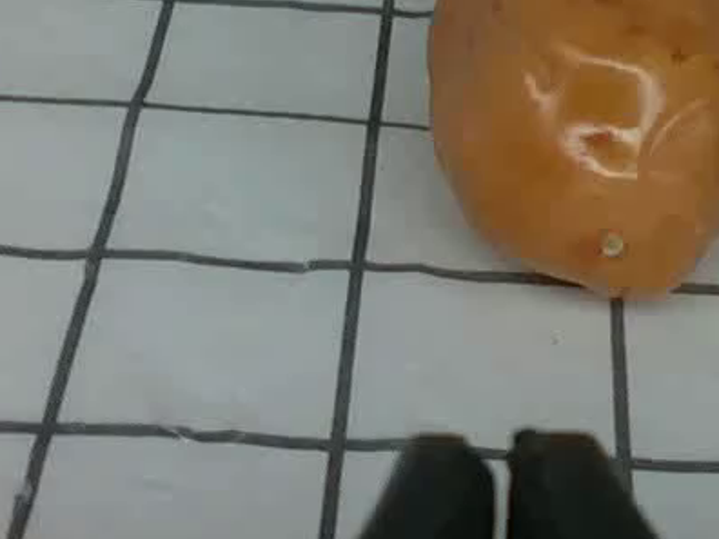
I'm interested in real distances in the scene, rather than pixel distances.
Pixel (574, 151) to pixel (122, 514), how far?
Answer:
93 mm.
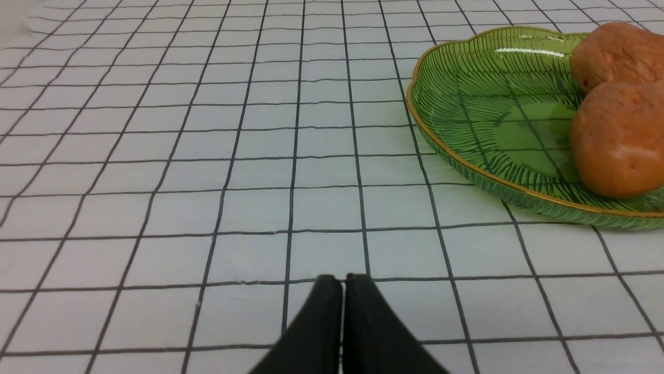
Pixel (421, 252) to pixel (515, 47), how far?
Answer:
241 mm.
